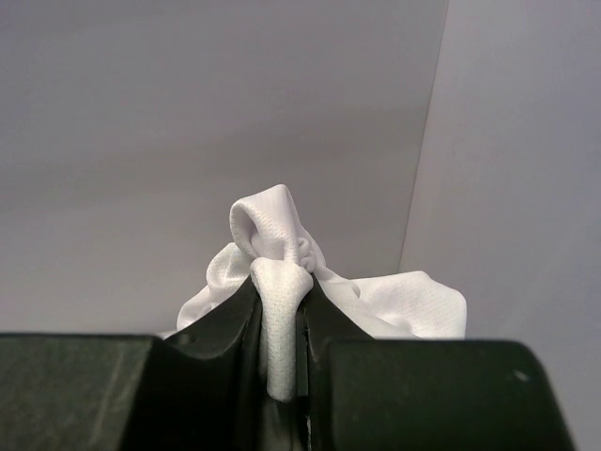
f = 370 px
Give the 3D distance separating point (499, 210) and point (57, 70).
45.7 cm
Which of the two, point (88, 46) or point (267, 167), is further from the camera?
Point (267, 167)
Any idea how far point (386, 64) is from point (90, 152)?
35.4 cm
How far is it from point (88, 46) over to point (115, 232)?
25.0 cm
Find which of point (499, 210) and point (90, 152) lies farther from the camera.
Point (90, 152)
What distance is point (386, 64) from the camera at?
41.2 cm
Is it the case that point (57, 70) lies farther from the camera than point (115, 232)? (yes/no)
No
